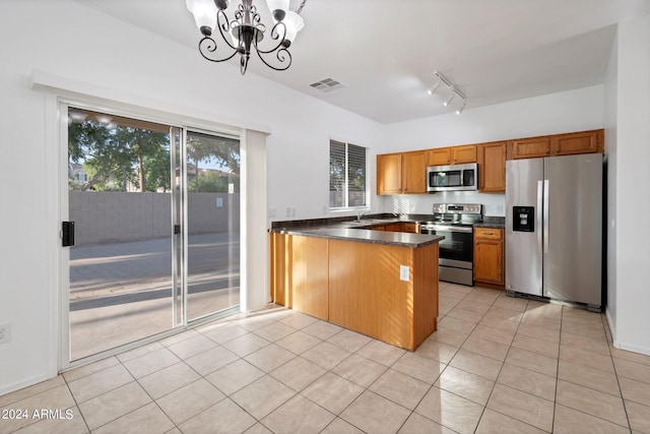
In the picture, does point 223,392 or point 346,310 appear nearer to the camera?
point 223,392

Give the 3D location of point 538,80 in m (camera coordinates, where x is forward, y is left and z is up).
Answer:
(3.91, -2.81, 1.79)

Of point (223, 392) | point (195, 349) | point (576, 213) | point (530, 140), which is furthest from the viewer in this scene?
point (530, 140)

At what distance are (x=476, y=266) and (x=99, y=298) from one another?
4.74 m

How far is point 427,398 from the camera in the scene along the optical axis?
2002 millimetres

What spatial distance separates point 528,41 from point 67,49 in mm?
4077

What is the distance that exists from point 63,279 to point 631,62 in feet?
16.8

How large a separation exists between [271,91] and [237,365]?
315cm

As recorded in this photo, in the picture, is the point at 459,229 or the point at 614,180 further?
the point at 459,229

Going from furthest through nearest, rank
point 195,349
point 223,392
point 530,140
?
point 530,140 → point 195,349 → point 223,392

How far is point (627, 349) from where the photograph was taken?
8.66 ft

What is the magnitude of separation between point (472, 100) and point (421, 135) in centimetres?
116

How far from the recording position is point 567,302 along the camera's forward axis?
3756 mm

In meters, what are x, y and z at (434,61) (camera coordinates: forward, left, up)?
(3.35, -1.23, 1.75)

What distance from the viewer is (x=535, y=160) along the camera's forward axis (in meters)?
3.91

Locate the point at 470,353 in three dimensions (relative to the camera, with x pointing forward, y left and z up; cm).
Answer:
(260, -127, -119)

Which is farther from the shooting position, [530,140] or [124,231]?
[530,140]

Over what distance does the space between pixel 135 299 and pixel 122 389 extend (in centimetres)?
116

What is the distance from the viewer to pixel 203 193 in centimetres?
325

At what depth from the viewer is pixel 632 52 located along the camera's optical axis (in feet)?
8.61

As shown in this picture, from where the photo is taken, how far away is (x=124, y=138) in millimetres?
2729

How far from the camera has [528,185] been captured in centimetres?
397

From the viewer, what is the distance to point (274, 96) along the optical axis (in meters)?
3.87
